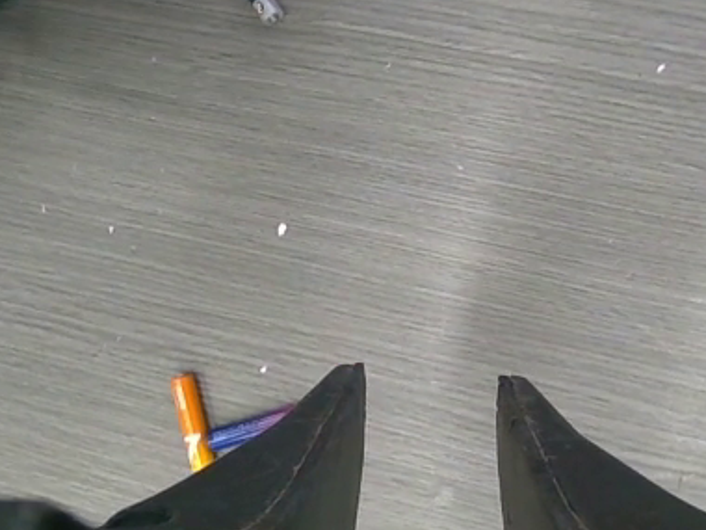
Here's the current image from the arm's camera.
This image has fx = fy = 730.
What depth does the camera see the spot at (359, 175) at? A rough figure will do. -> 32 cm, roughly.
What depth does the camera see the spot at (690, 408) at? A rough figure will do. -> 28 cm, roughly.
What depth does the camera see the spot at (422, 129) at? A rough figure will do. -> 31 cm, roughly.
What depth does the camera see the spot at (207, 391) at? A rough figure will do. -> 33 cm, roughly.
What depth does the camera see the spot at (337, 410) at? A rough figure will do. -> 12 cm, roughly.
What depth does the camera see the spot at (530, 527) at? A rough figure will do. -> 9 cm, roughly.
